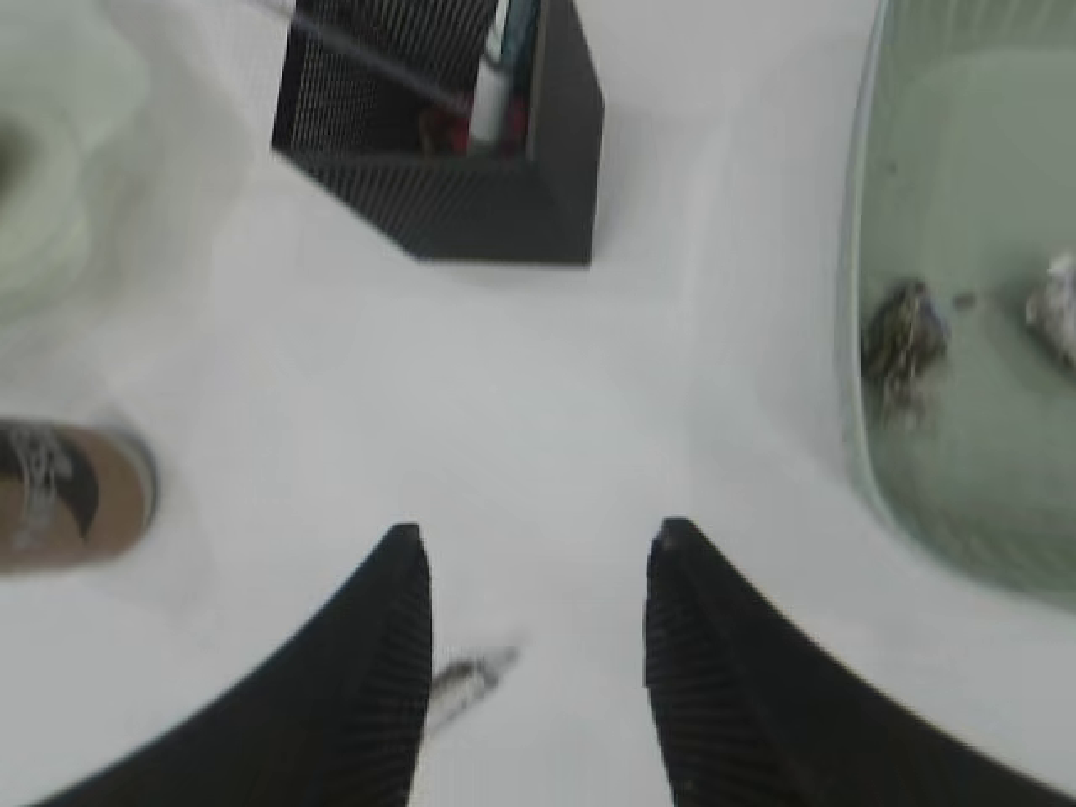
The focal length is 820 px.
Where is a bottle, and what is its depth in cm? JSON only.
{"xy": [68, 493], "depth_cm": 28.2}
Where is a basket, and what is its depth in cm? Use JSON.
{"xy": [873, 490], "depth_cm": 19.6}
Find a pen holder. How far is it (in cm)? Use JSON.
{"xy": [454, 185], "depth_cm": 23.2}
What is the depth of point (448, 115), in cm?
30.5
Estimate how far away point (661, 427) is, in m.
0.295
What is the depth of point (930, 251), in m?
0.284
